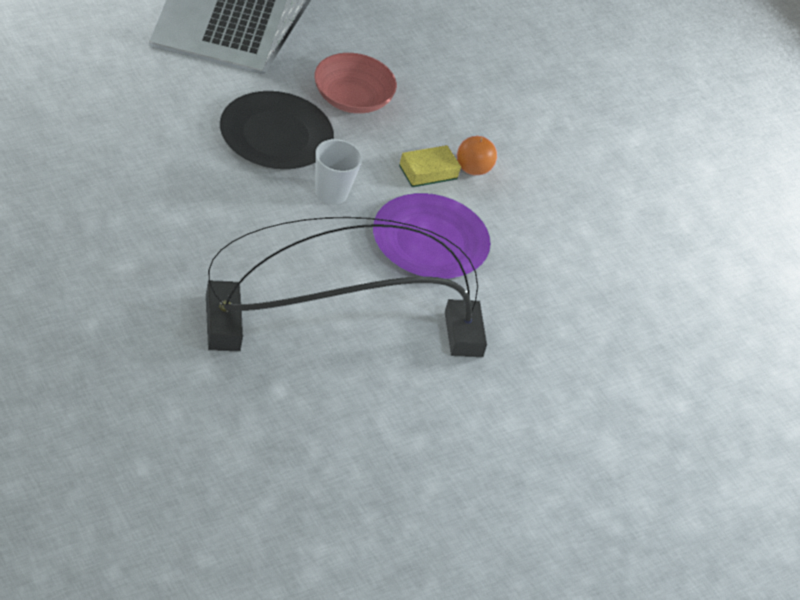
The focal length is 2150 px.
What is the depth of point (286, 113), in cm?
412.6
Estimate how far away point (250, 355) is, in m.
3.692
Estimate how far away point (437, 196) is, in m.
4.020
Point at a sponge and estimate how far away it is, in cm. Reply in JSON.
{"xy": [429, 166], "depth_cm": 404.7}
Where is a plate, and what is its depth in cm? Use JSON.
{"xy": [424, 249], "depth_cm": 393.7}
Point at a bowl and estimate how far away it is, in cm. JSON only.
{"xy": [355, 82], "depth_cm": 422.2}
